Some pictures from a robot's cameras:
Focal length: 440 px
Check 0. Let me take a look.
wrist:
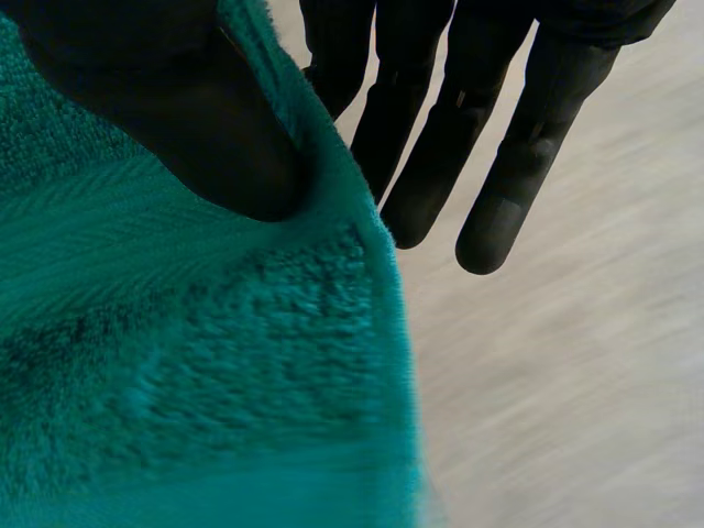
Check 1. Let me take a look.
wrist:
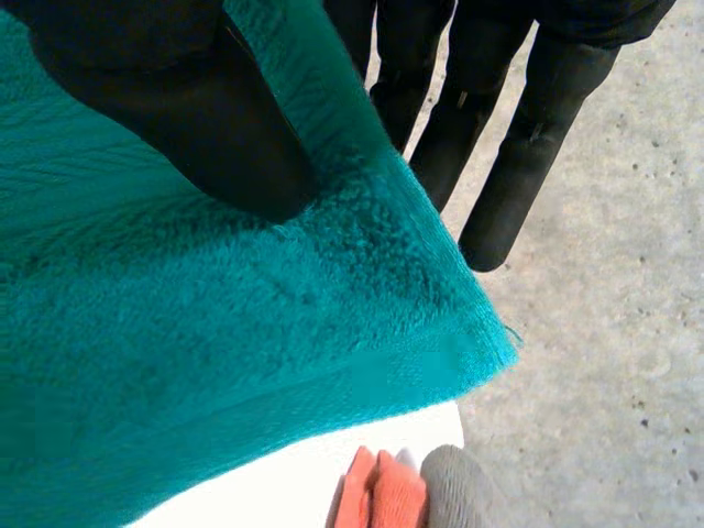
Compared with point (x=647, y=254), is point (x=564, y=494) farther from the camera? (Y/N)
Y.
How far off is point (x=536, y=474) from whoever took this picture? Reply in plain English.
The camera is 21.6 inches from point (x=536, y=474).
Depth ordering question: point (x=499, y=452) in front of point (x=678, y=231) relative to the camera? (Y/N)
N.
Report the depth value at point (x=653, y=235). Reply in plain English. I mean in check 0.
24.7 inches from the camera.
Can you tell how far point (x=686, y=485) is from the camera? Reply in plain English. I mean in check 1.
Approximately 19.1 inches.
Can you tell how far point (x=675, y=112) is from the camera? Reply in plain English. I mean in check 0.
24.2 inches or so.
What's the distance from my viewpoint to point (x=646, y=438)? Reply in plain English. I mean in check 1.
Depth: 19.4 inches.
